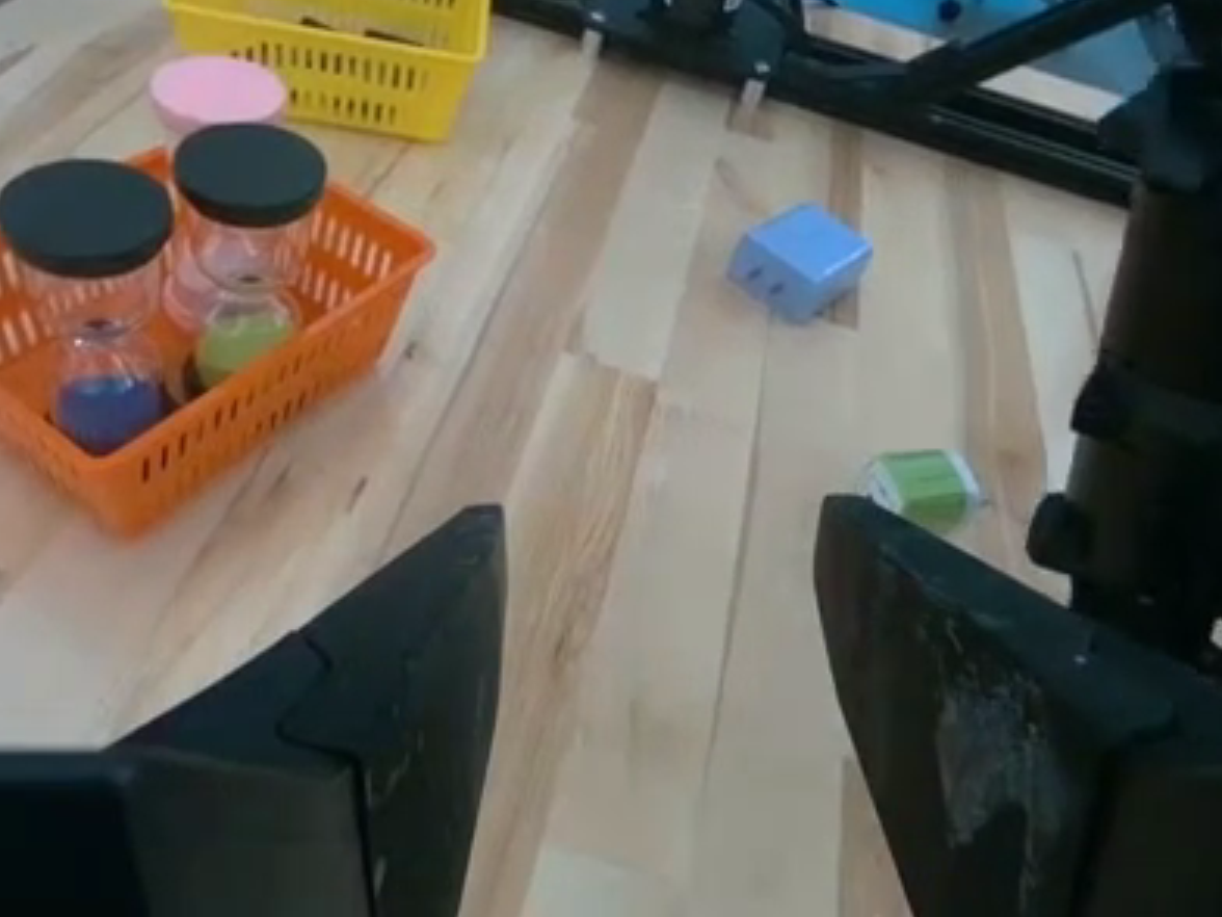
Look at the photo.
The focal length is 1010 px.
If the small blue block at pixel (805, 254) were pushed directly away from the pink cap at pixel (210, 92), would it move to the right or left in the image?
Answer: Right
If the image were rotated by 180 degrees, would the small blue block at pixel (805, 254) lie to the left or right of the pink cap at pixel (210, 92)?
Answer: Left
